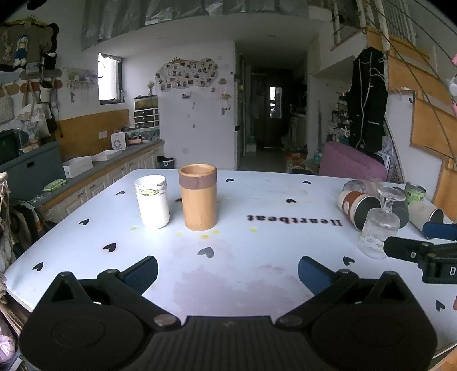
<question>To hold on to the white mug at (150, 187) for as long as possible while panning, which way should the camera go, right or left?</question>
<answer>Left.</answer>
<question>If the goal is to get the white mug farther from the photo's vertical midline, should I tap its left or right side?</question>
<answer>Right.</answer>
